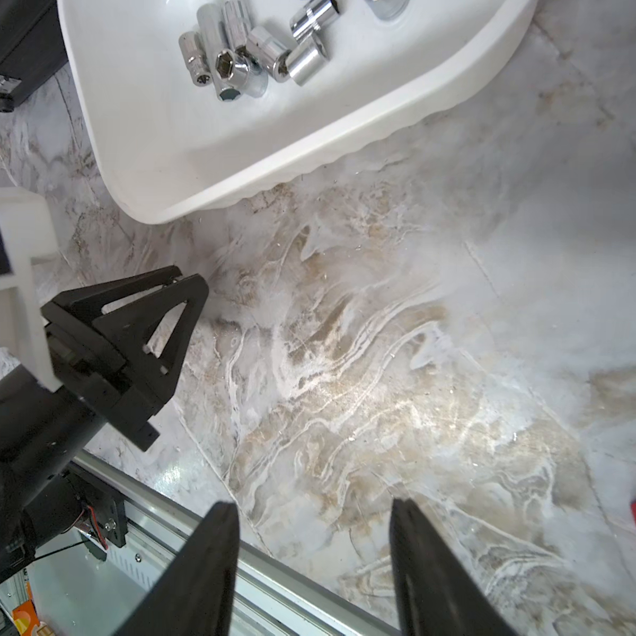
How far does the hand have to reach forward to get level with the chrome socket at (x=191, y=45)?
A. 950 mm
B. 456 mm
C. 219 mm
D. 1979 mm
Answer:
C
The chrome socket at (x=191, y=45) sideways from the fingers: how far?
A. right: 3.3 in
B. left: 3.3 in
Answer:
B
